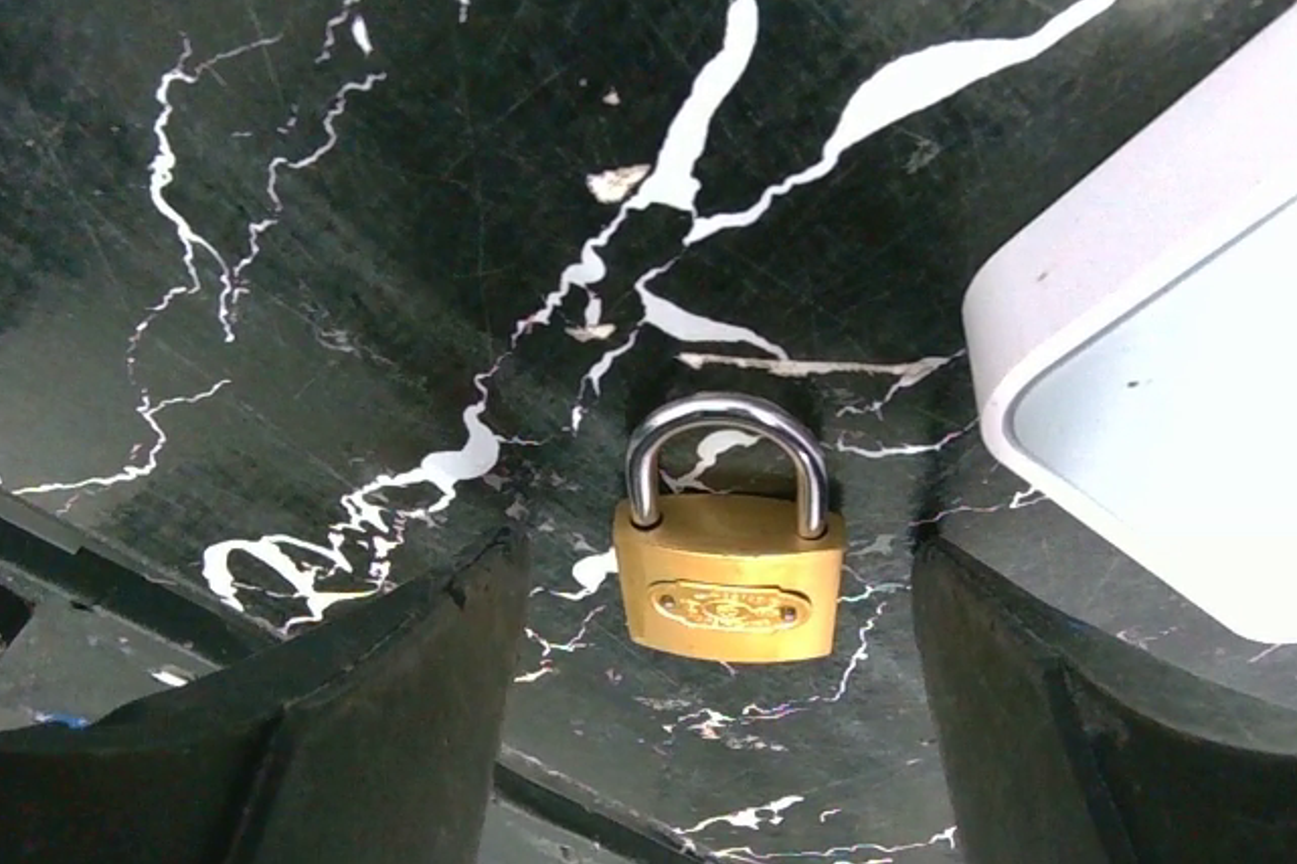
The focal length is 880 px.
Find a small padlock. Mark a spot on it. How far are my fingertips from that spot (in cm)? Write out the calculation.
Where the fingertips would meet: pixel (715, 556), depth ~ 14.9 cm
Small padlock: pixel (731, 575), depth ~ 13.9 cm
Forward = object depth - fingertip depth = 13.9 - 14.9 = -1.0 cm
Right of the fingertips ~ 0.3 cm
Down from the fingertips ~ 0.2 cm
Total distance = sqrt(forward**2 + right**2 + down**2) = sqrt((-1.0)**2 + 0.3**2 + 0.2**2) = 1.1 cm
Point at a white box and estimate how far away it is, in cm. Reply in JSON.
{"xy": [1283, 302], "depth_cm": 8.4}
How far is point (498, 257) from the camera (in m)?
0.116
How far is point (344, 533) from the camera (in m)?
0.161
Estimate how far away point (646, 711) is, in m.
0.198
